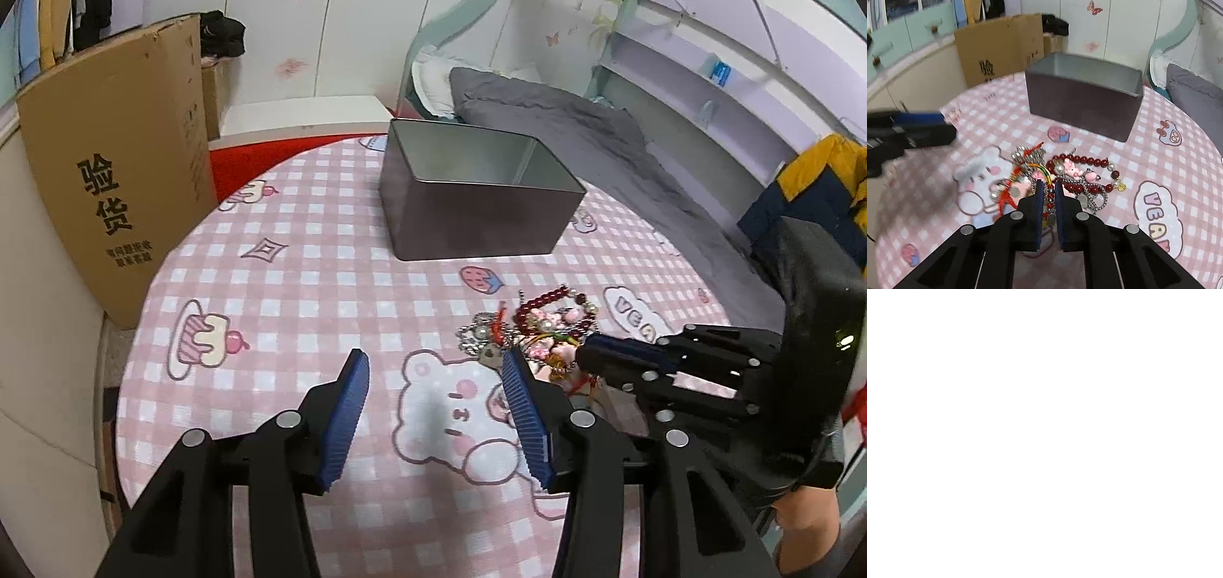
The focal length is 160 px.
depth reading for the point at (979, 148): 19 cm
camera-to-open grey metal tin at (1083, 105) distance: 18 cm
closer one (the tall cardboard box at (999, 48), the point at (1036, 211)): The point at (1036, 211)
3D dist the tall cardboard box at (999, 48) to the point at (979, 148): 71 cm
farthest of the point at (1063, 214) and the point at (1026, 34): The point at (1026, 34)
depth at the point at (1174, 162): 16 cm
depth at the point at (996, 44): 68 cm
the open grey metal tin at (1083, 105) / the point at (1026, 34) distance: 74 cm
